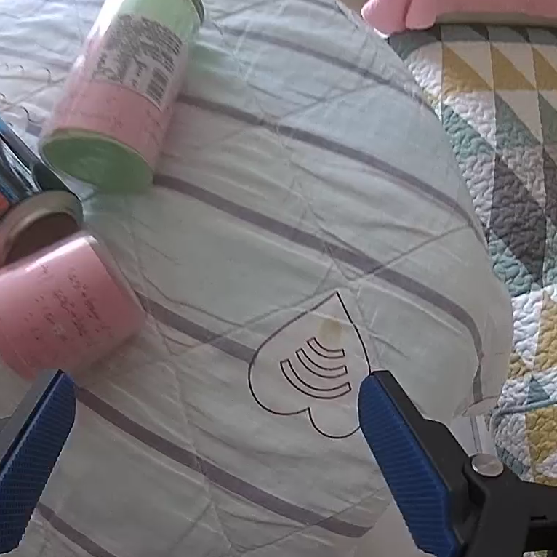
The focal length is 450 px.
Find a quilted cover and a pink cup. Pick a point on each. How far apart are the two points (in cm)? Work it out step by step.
Quilted cover: at (301, 246), depth ≈ 23.5 cm
Pink cup: at (62, 306), depth ≈ 18.7 cm
Difference in the image plane ≈ 11.5 cm
Depth difference = 23.5 - 18.7 = 4.8 cm
Straight-line distance = √(difference in the image plane² + depth difference²) = √(11.5² + 4.8²) = 12.5 cm
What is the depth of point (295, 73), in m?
0.274
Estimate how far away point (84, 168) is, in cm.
23.6
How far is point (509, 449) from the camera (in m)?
0.499
